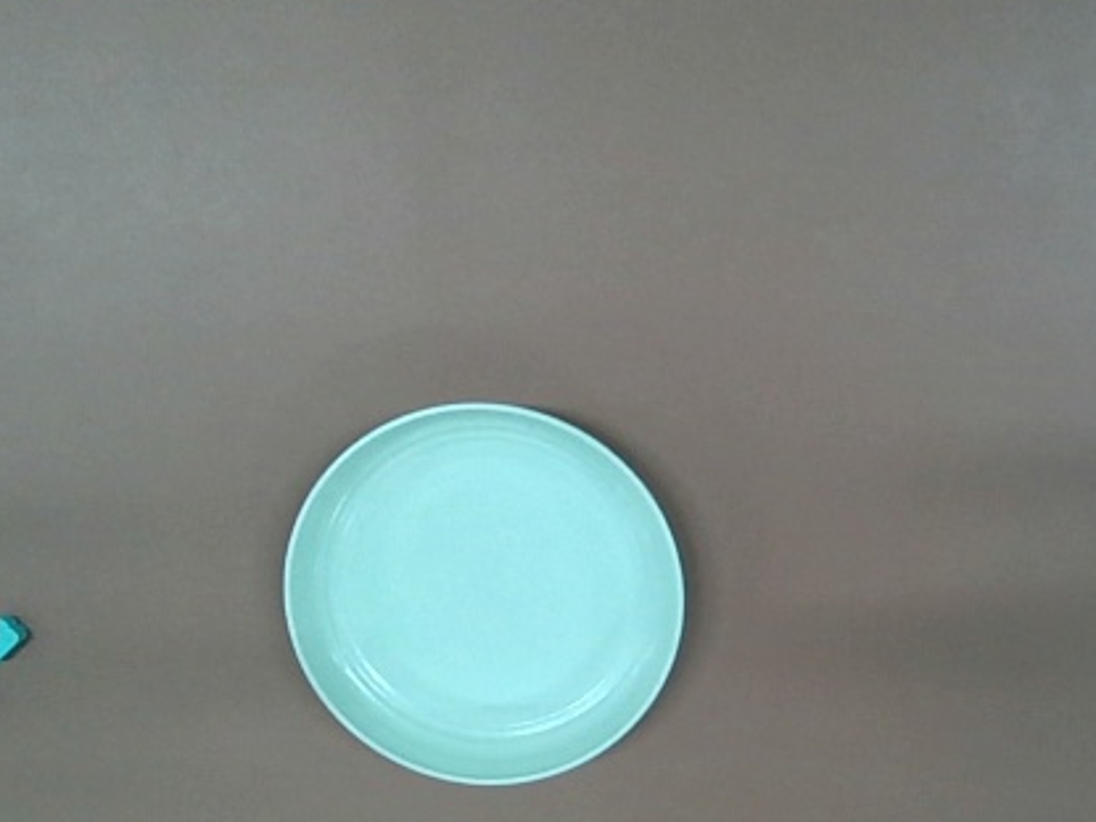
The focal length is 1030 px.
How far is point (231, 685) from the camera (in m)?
0.549
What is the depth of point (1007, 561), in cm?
52.2
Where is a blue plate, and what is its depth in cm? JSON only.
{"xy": [479, 574], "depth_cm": 52.6}
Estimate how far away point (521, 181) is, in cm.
48.5
